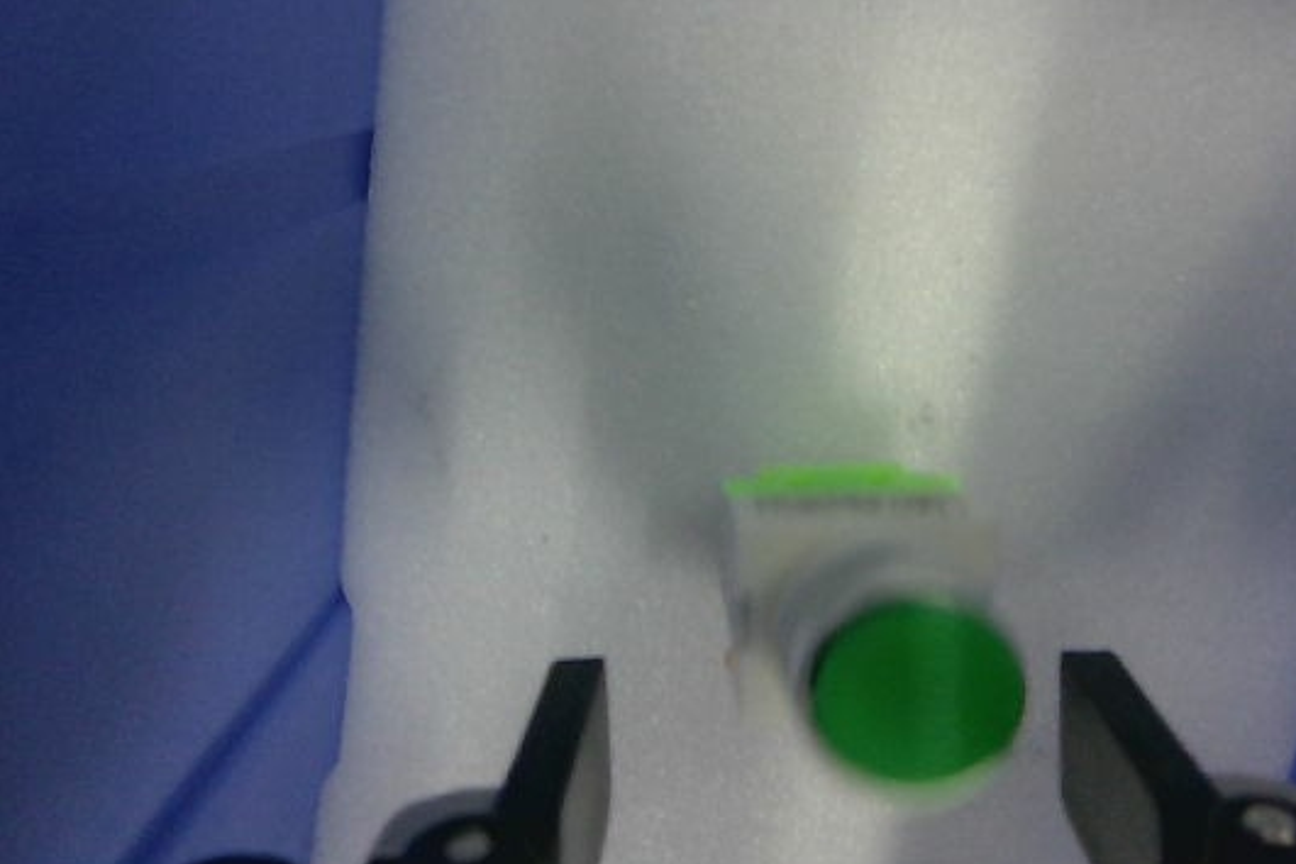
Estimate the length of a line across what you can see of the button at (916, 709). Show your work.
True span ≈ 2.8 cm
Edges: (916, 599), (916, 784)
Apparent span = 784 - 599 = 185 px
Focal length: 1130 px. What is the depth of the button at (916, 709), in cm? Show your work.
Distance from the camera = focal length * true span / apparent span = 1130 * 2.8 / 185 = 17.1 cm
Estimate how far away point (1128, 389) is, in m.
0.21
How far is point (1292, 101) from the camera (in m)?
0.20
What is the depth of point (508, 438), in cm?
21.5
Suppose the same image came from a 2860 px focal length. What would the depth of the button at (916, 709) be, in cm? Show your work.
Distance from the camera = focal length * true span / apparent span = 2860 * 2.8 / 185 = 43.3 cm
